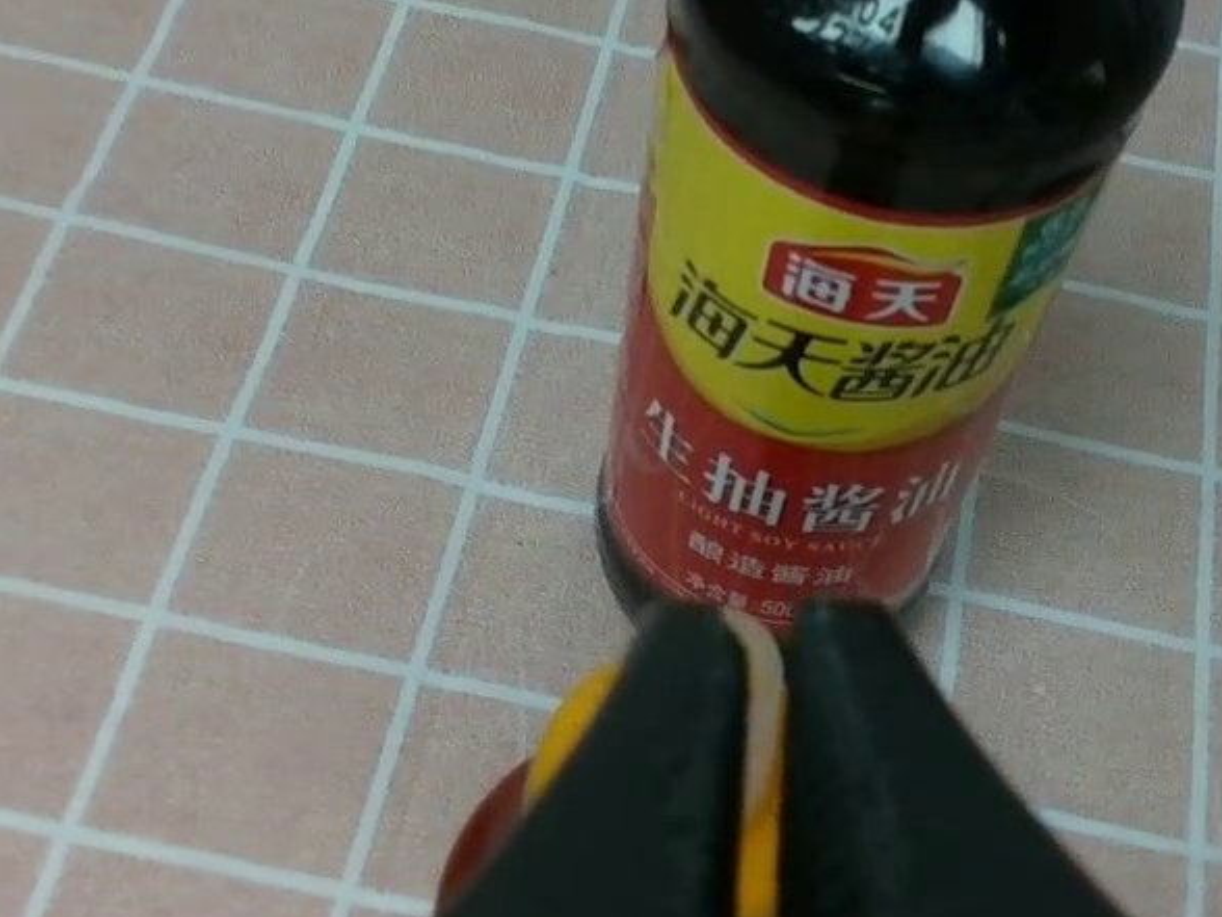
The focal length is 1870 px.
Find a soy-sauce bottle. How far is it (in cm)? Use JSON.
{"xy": [894, 184], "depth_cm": 21.6}
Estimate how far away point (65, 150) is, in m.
0.389
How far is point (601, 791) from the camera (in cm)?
9.0
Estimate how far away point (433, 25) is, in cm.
42.2
